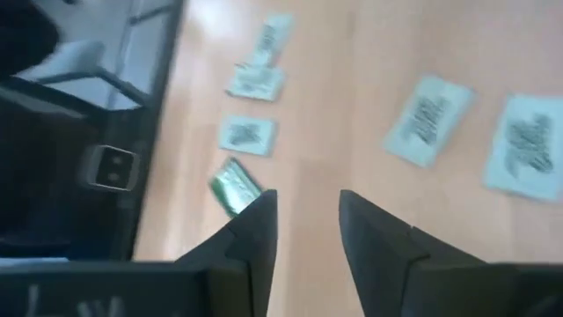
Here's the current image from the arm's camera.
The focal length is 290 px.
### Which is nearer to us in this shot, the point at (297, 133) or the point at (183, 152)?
The point at (297, 133).

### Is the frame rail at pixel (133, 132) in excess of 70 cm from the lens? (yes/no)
No.

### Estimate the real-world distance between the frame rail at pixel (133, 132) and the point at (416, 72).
31.0 cm.

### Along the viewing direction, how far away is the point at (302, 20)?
27.6 cm.

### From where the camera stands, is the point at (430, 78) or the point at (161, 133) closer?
The point at (430, 78).

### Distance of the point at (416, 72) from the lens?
21.1 cm.

